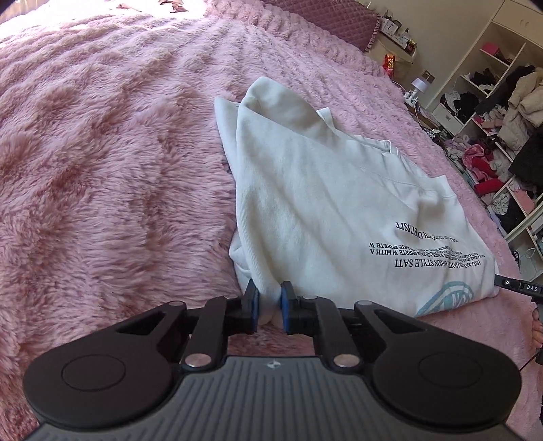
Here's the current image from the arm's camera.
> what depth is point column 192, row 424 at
3.8 cm
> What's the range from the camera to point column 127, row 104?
21.4 cm
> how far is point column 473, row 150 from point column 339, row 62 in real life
162.9 cm
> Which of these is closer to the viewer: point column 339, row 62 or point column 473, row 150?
Point column 339, row 62
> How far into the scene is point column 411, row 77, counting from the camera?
191.5 cm
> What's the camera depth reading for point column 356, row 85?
92.1 cm
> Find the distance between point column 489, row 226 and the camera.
55.5 cm
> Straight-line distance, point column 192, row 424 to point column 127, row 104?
28.1 cm
